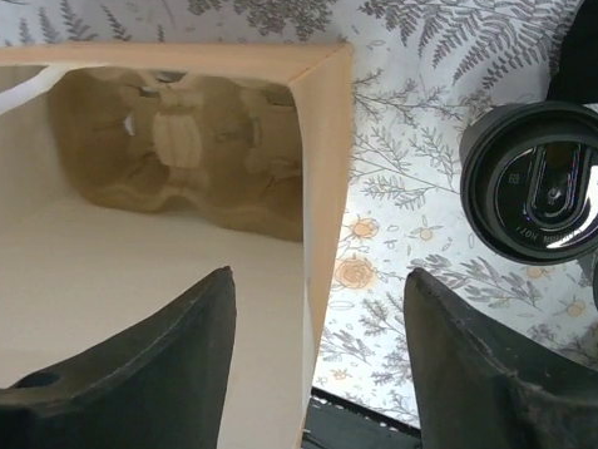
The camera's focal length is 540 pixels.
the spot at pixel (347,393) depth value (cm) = 47
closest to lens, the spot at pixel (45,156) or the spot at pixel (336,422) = spot at pixel (45,156)
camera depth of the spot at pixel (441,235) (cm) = 41
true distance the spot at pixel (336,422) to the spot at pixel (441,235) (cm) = 20
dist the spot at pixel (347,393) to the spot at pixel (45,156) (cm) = 31
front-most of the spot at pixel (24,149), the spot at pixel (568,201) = spot at pixel (568,201)
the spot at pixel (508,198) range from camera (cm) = 28
